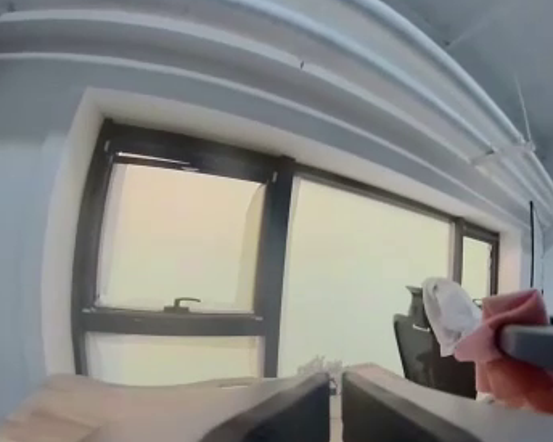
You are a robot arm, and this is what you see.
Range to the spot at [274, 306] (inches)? The camera is 45.6 in from the spot at [274, 306].
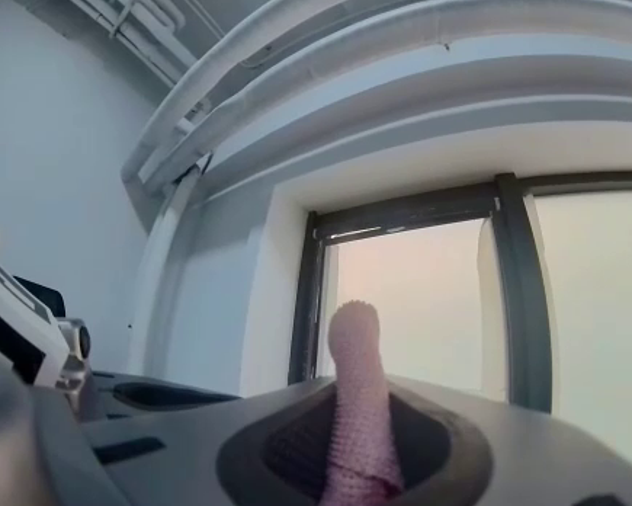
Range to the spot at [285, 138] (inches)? The camera is 38.9 in from the spot at [285, 138].
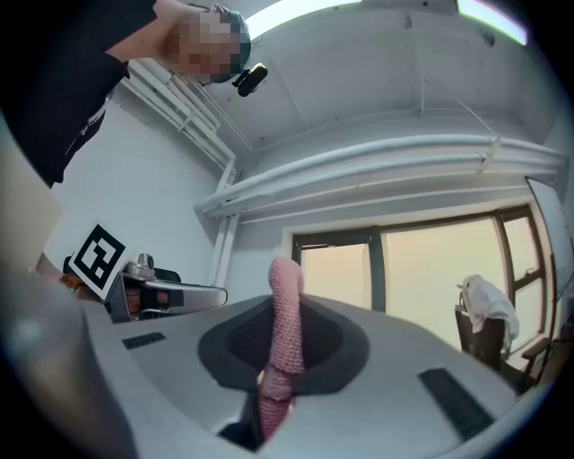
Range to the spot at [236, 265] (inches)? The camera is 62.2 in from the spot at [236, 265].
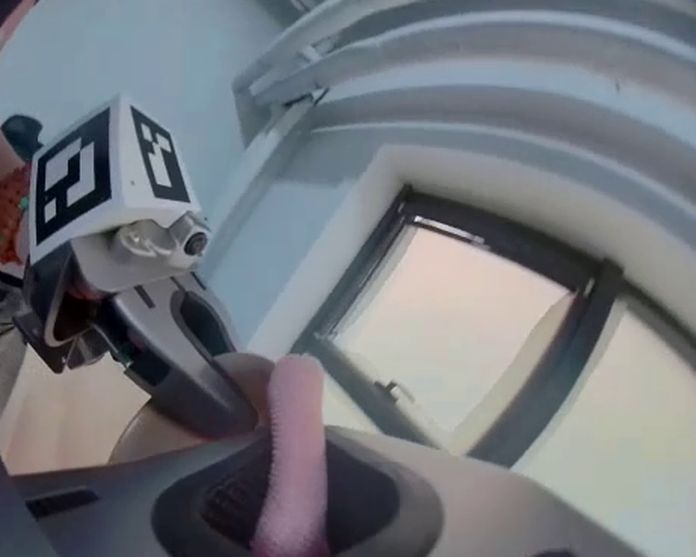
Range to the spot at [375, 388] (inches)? The camera is 33.6 in from the spot at [375, 388].
